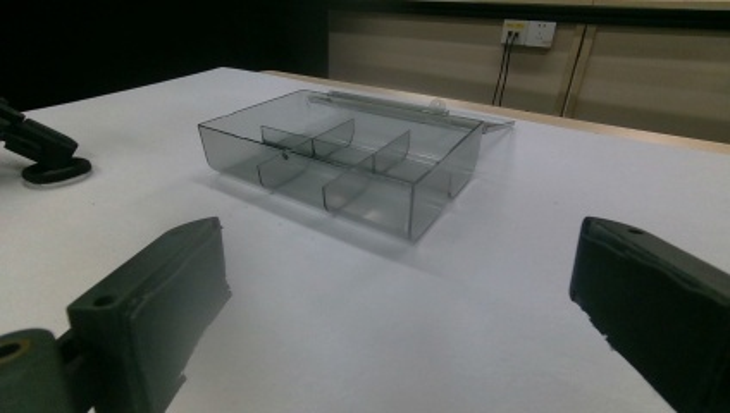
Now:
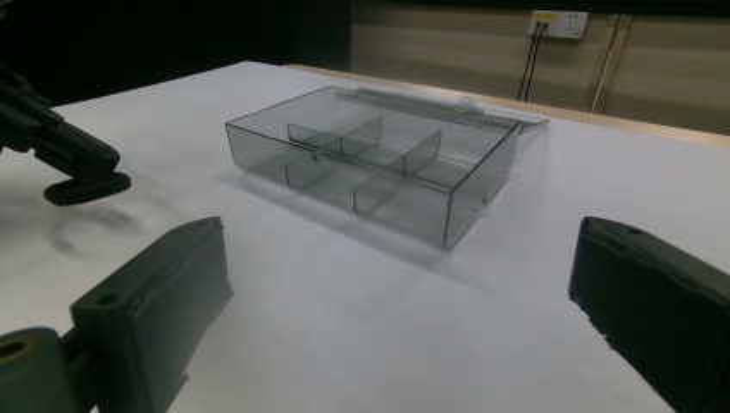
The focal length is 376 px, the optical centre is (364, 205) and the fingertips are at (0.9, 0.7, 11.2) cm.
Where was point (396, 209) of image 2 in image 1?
[366, 204]
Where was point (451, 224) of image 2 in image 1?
[416, 217]
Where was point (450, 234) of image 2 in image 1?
[415, 227]
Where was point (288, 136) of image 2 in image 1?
[261, 138]
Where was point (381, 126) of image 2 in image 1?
[353, 128]
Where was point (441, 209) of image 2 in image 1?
[405, 202]
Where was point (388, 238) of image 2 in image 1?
[358, 233]
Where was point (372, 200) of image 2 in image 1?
[342, 197]
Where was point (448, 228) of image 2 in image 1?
[412, 220]
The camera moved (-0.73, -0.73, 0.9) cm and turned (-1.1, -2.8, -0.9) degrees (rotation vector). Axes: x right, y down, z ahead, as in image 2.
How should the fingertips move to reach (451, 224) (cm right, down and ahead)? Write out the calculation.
Match in image 1: (416, 217)
Lens distortion: small
Corrected for the turn = (416, 217) rotated by (1.1, 2.8, 0.9) degrees = (435, 211)
Parallax in x = 435 − 451 = -16 px
Pixels from centre = 435 − 364 = 71 px
Depth = (focal length × move right − pixels from centre × move ahead) / parallax = (376 × (-0.73) − 71 × 0.9) / (-16) = (-274.48 − 63.9) / (-16) = -338.38 / (-16) = 21.1 cm
Right of the camera = (x − centre x) × depth / focal length = (451 − 364) × 21.1 / 376 = 4.9 cm
Down from the camera = (y − centre y) × depth / focal length = (224 − 205) × 21.1 / 376 = 1.1 cm
Offset = (right, down, depth) − fingertips = (4.9, 1.1, 21.1) − (0.9, 0.7, 11.2) = (4.0, 0.4, 9.9) cm
If I closed now, would that point be between the fingertips? no
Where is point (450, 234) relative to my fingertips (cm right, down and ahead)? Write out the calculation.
Match in image 1: (415, 227)
Lens distortion: small
Corrected for the turn = (415, 227) rotated by (1.1, 2.8, 0.9) degrees = (433, 221)
Parallax in x = 433 − 450 = -17 px
Pixels from centre = 433 − 364 = 69 px
Depth = (focal length × move right − pixels from centre × move ahead) / parallax = (376 × (-0.73) − 69 × 0.9) / (-17) = (-274.48 − 62.1) / (-17) = -336.58 / (-17) = 19.8 cm
Right of the camera = (x − centre x) × depth / focal length = (450 − 364) × 19.8 / 376 = 4.5 cm
Down from the camera = (y − centre y) × depth / focal length = (234 − 205) × 19.8 / 376 = 1.5 cm
Offset = (right, down, depth) − fingertips = (4.5, 1.5, 19.8) − (0.9, 0.7, 11.2) = (3.6, 0.8, 8.6) cm
If I closed now, would that point be between the fingertips? no
